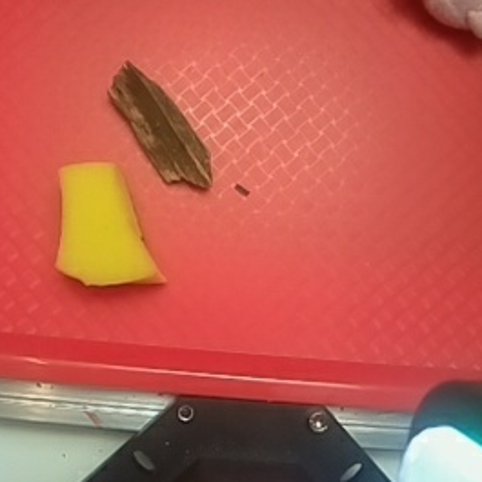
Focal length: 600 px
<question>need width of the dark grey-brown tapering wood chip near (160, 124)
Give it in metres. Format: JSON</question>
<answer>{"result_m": 0.024}</answer>
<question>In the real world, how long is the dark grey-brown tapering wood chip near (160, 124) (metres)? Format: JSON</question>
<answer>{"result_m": 0.067}</answer>
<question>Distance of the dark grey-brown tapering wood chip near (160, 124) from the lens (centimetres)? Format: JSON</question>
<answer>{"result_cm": 27.4}</answer>
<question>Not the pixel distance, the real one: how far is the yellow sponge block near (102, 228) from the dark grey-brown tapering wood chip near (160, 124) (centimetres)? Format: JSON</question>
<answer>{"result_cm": 5.6}</answer>
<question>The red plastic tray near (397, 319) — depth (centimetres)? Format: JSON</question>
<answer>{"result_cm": 28.0}</answer>
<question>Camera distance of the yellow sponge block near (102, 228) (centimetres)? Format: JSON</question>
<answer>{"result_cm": 25.7}</answer>
